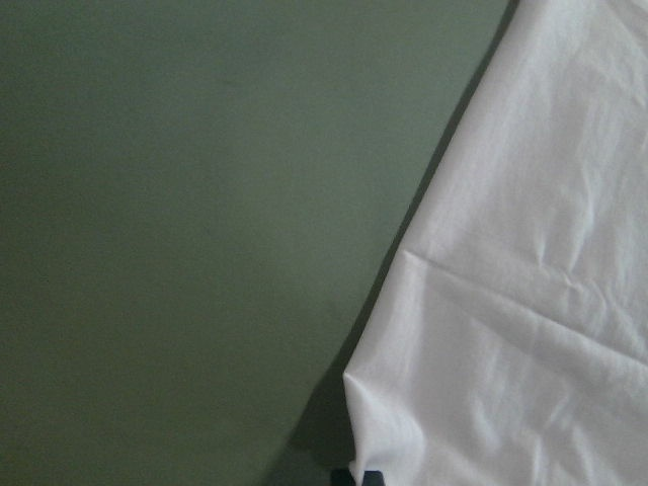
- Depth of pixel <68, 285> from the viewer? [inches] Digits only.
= 7.2
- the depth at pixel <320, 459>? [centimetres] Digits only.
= 17.9
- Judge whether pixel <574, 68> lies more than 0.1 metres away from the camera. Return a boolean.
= true
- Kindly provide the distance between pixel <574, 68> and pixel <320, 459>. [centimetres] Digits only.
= 19.9
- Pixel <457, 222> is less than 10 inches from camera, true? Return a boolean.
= true
